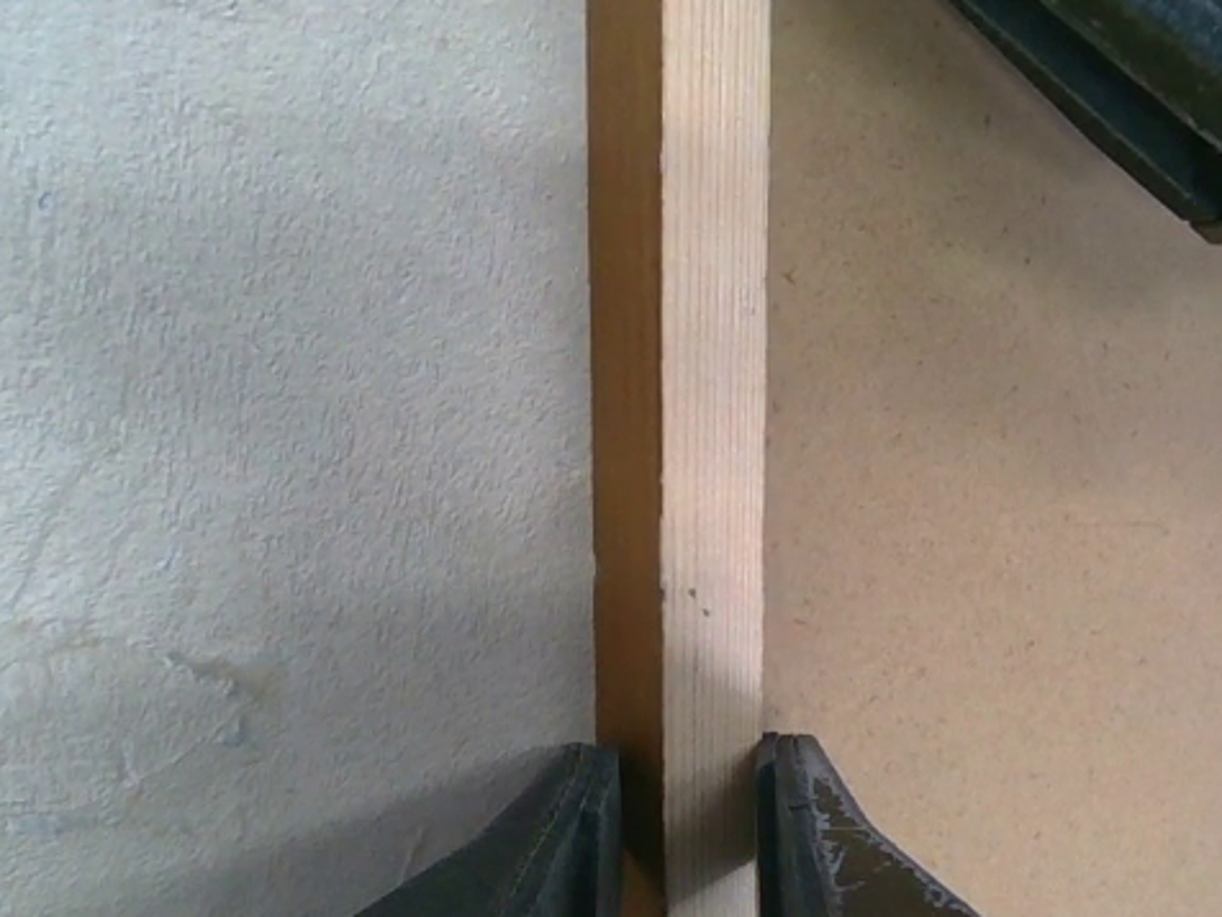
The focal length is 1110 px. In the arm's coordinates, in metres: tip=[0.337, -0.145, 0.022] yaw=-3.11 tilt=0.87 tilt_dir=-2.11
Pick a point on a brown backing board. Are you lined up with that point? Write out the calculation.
Brown backing board: at (1210, 527)
Where the gripper would land if lowered vertically: (695, 762)
Gap right in the image ≈ 0.110 m
Gap up in the image ≈ 0.027 m
Image right, in the arm's axes = (cos(yaw), sin(yaw)) = (cos(-3.11), sin(-3.11)) = (-1.000, -0.032)
Image up, in the arm's axes = (-sin(yaw), cos(yaw)) = (0.032, -1.000)
Move = gap right × image right + gap up × image up = 0.110 × (-1.000, -0.032) + 0.027 × (0.032, -1.000) = (-0.109, -0.031) m
Target = tip + move = (0.337, -0.145) + (-0.109, -0.031) = (0.228, -0.176) m
Length of the move = √((-0.109)² + (-0.031)²) = 0.113 m
Lined up (within 0.02 m)? 0.113 ≥ 0.02, so no
